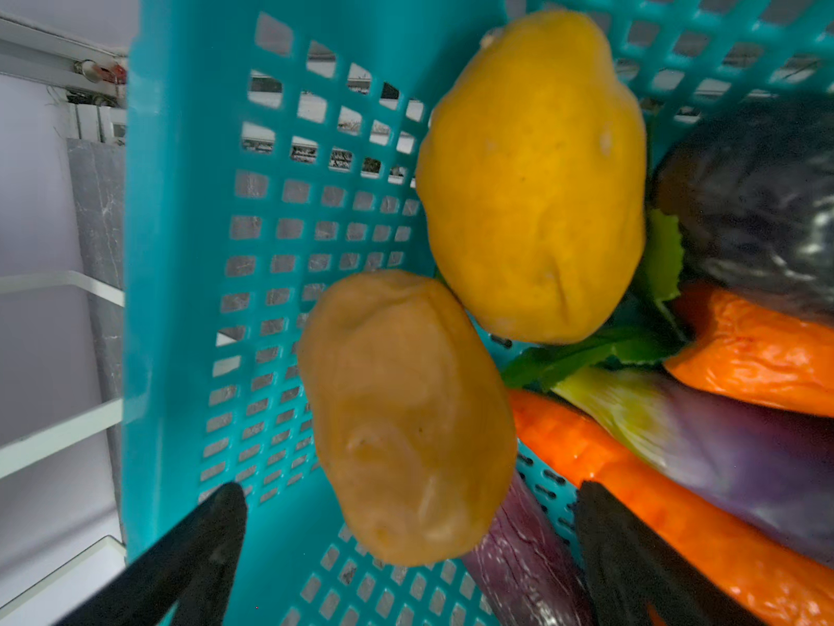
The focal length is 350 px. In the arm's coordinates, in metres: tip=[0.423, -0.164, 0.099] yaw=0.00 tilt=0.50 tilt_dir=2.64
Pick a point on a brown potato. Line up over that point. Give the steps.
Brown potato: at (407, 418)
Going straight down, the gripper lands at: (406, 501)
Error right in the picture ≈ 0.001 m
Error up in the picture ≈ 0.024 m
Picture right, in the arm's axes = (cos(yaw), sin(yaw)) = (cos(0.00), sin(0.00)) = (1.000, 0.000)
Picture up, in the arm's axes = (-sin(yaw), cos(yaw)) = (0.000, 1.000)
Move = error right × picture right + error up × picture up = 0.001 × (1.000, 0.000) + 0.024 × (0.000, 1.000) = (0.001, 0.024) m
New position = tip + move = (0.423, -0.164) + (0.001, 0.024) = (0.424, -0.140) m
Distance to move = √(0.001² + 0.024²) = 0.024 m
Lined up already (within 0.02 m)? 0.024 ≥ 0.02, so no
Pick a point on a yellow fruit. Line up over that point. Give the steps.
Yellow fruit: at (532, 179)
Going straight down, the gripper lands at: (406, 501)
Error right in the picture ≈ 0.025 m
Error up in the picture ≈ 0.077 m
Picture right, in the arm's axes = (cos(yaw), sin(yaw)) = (cos(0.00), sin(0.00)) = (1.000, 0.000)
Picture up, in the arm's axes = (-sin(yaw), cos(yaw)) = (0.000, 1.000)
Move = error right × picture right + error up × picture up = 0.025 × (1.000, 0.000) + 0.077 × (0.000, 1.000) = (0.025, 0.077) m
New position = tip + move = (0.423, -0.164) + (0.025, 0.077) = (0.448, -0.087) m
Distance to move = √(0.025² + 0.077²) = 0.081 m
Lined up already (within 0.02 m)? 0.081 ≥ 0.02, so no
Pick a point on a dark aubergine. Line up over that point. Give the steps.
Dark aubergine: at (792, 217)
Going straight down, the gripper lands at: (406, 501)
Error right in the picture ≈ 0.073 m
Error up in the picture ≈ 0.069 m
Picture right, in the arm's axes = (cos(yaw), sin(yaw)) = (cos(0.00), sin(0.00)) = (1.000, 0.000)
Picture up, in the arm's axes = (-sin(yaw), cos(yaw)) = (0.000, 1.000)
Move = error right × picture right + error up × picture up = 0.073 × (1.000, 0.000) + 0.069 × (0.000, 1.000) = (0.073, 0.069) m
New position = tip + move = (0.423, -0.164) + (0.073, 0.069) = (0.496, -0.095) m
Distance to move = √(0.073² + 0.069²) = 0.100 m
Lined up already (within 0.02 m)? 0.100 ≥ 0.02, so no
